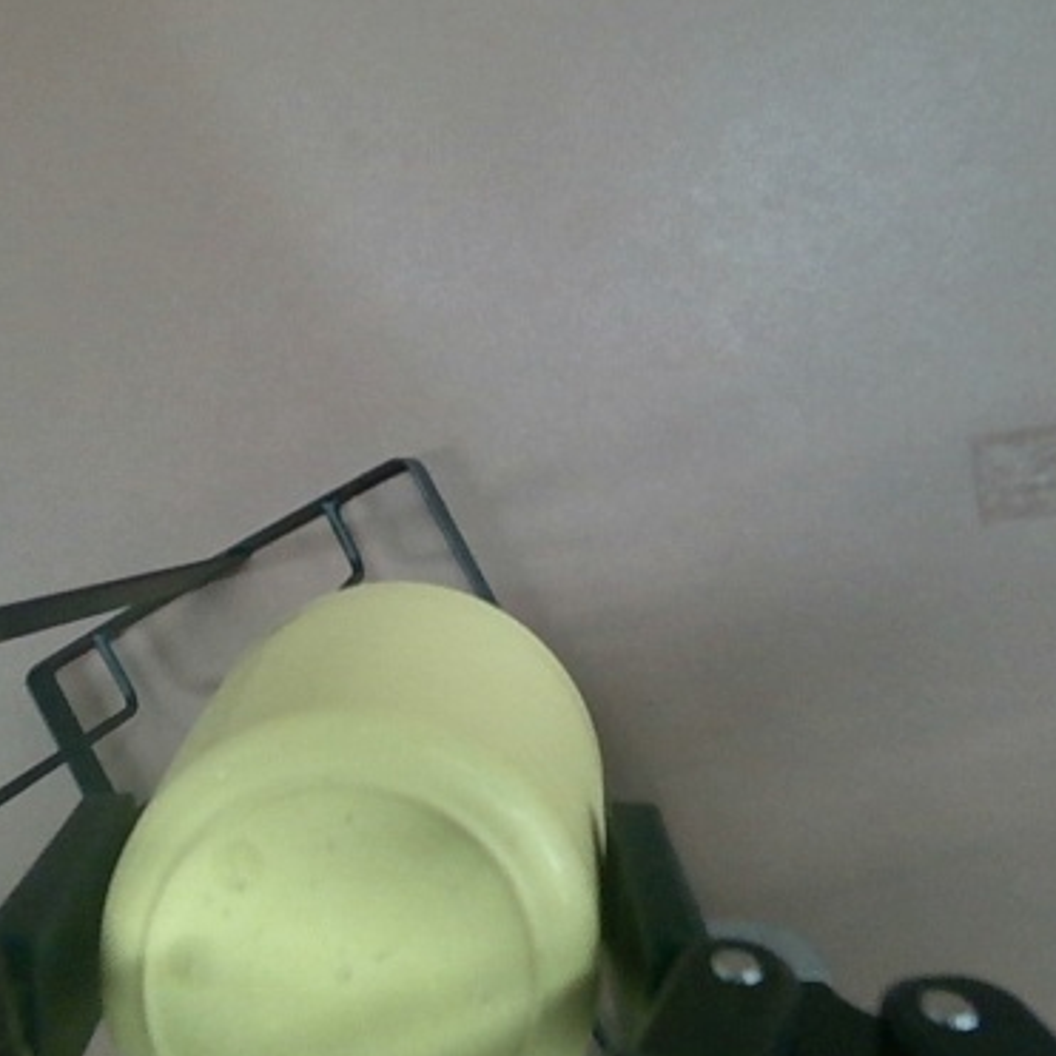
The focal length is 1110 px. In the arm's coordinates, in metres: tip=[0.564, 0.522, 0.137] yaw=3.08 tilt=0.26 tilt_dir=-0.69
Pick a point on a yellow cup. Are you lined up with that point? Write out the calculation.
Yellow cup: at (351, 935)
Where the gripper would land: (378, 849)
Gap right in the picture ≈ 0.009 m, after correcting for the viewing angle (in raw pixels, the point is left of the landing spot)
Gap up in the picture ≈ 0.004 m
Picture right, in the arm's axes = (cos(yaw), sin(yaw)) = (cos(3.08), sin(3.08)) = (-0.998, 0.062)
Picture up, in the arm's axes = (-sin(yaw), cos(yaw)) = (-0.062, -0.998)
Move = gap right * picture right + gap up * picture up = 0.009 * (-0.998, 0.062) + 0.004 * (-0.062, -0.998) = (-0.009, -0.003) m
Target = tip + move = (0.564, 0.522) + (-0.009, -0.003) = (0.555, 0.519) m
Length of the move = sqrt((-0.009)^2 + (-0.003)^2) = 0.009 m
Lined up (within 0.02 m)? 0.009 < 0.02, so yes
